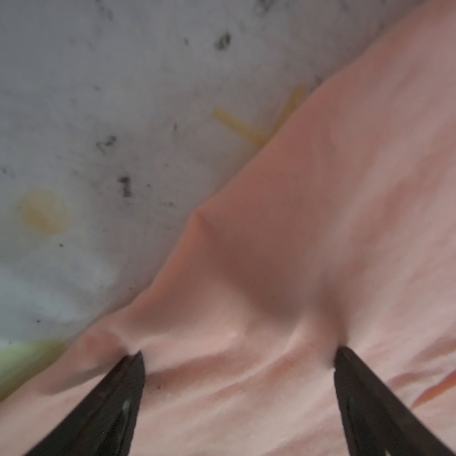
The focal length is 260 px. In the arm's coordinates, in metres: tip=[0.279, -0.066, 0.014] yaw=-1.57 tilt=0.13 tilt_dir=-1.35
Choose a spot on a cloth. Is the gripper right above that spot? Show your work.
Cloth: at (426, 133)
Going straight down, the gripper lands at: (239, 367)
Gap right in the picture ≈ 0.048 m
Gap up in the picture ≈ 0.077 m
Picture right, in the arm's axes = (cos(yaw), sin(yaw)) = (cos(-1.57), sin(-1.57)) = (0.001, -1.000)
Picture up, in the arm's axes = (-sin(yaw), cos(yaw)) = (1.000, 0.001)
Move = gap right * picture right + gap up * picture up = 0.048 * (0.001, -1.000) + 0.077 * (1.000, 0.001) = (0.077, -0.048) m
New position = tip + move = (0.279, -0.066) + (0.077, -0.048) = (0.356, -0.114) m
Length of the move = sqrt(0.077^2 + (-0.048)^2) = 0.091 m
Lined up (within 0.02 m)? 0.091 >= 0.02, so no
